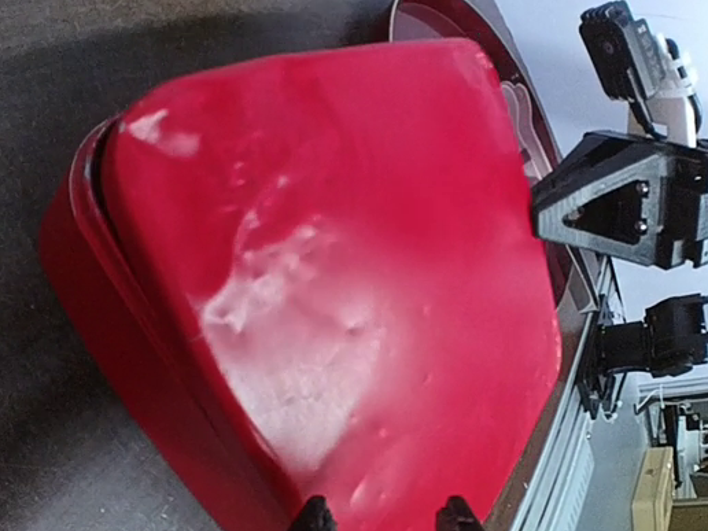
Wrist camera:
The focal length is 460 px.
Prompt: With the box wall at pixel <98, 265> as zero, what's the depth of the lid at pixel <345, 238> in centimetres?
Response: 2.7

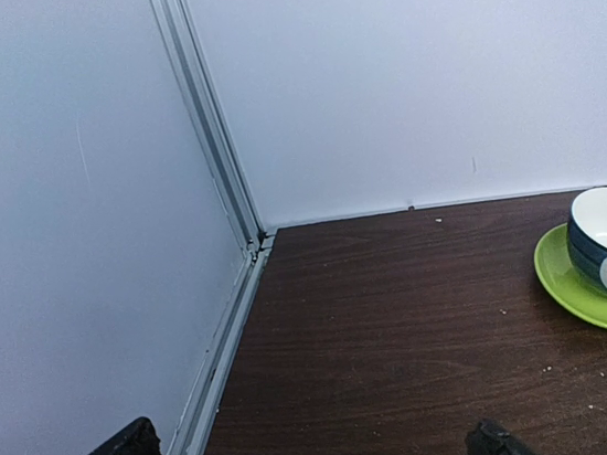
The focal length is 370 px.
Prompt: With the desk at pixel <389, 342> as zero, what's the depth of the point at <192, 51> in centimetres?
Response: 10.6

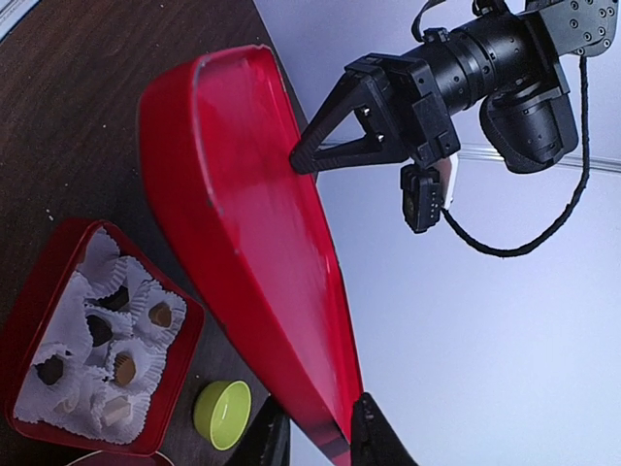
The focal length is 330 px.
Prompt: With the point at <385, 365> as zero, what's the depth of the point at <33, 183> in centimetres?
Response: -47.0

